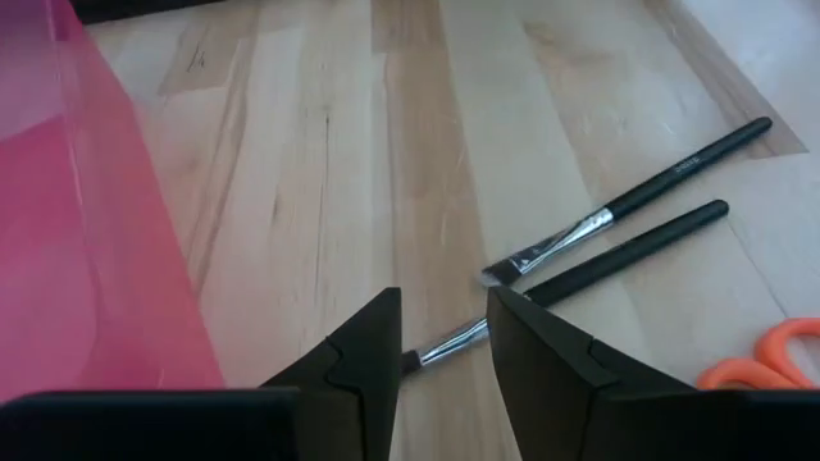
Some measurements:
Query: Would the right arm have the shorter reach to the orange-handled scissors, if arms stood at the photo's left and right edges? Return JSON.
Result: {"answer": "yes"}
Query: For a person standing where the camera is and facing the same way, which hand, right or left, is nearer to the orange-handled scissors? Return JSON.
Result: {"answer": "right"}
